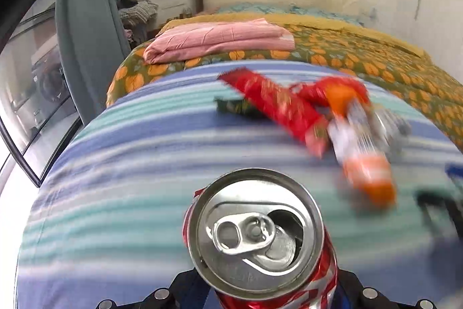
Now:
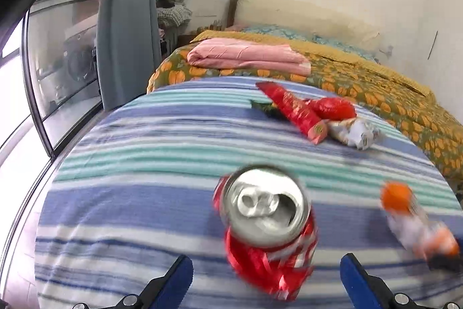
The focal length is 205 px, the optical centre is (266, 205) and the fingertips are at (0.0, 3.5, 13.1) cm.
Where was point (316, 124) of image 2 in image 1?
[315, 123]
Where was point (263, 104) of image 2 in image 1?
[235, 101]
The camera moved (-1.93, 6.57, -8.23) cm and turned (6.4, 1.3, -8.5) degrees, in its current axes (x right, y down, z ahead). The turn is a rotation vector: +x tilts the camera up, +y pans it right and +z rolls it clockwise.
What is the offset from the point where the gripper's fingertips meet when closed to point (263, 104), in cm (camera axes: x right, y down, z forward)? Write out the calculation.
In image 1: (235, 101)
Lens distortion: too large to triangulate
Estimated depth ~ 30.5 cm
Right of the camera ~ -0.5 cm
Down from the camera ~ -16.4 cm
Offset = (right, down, depth) - fingertips = (-0.5, -16.4, 30.5) - (0.0, 3.5, 13.1) = (-0.5, -19.9, 17.4) cm
Would the fingertips close on that exact spot? no
